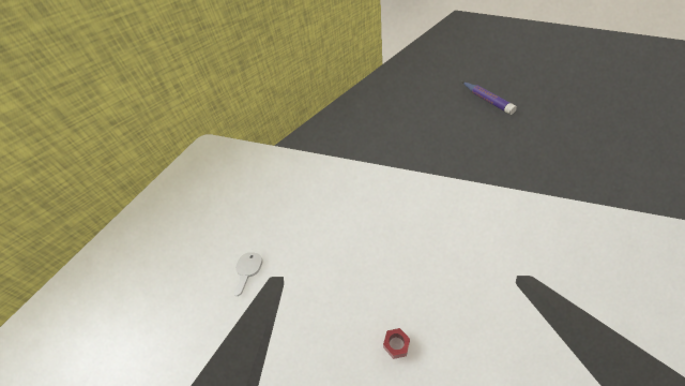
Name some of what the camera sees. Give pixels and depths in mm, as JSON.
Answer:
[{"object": "key", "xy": [247, 269], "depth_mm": 319}, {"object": "nut", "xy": [396, 335], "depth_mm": 257}, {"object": "marker", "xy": [492, 98], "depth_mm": 452}]

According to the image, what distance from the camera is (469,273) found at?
0.29 m

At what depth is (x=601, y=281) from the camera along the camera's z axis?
0.888 ft

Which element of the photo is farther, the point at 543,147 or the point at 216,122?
the point at 216,122

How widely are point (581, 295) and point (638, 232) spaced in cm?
9.8

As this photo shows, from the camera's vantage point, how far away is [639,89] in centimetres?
44.0

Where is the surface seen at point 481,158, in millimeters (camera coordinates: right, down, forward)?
(173, -42, 389)

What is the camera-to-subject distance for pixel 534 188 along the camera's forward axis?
34.8 centimetres

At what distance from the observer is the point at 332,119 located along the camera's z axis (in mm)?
485

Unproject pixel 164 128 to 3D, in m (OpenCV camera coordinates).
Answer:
(-0.309, -0.112, 0.541)

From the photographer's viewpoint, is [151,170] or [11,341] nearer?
[11,341]

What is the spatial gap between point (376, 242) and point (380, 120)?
0.22 m

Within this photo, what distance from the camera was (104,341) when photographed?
0.29m

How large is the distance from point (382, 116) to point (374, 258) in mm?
246

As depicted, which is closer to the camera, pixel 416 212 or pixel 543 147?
pixel 416 212

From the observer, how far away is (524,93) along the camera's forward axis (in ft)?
1.54

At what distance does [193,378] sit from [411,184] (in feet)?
0.94

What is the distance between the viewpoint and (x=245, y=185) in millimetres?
408
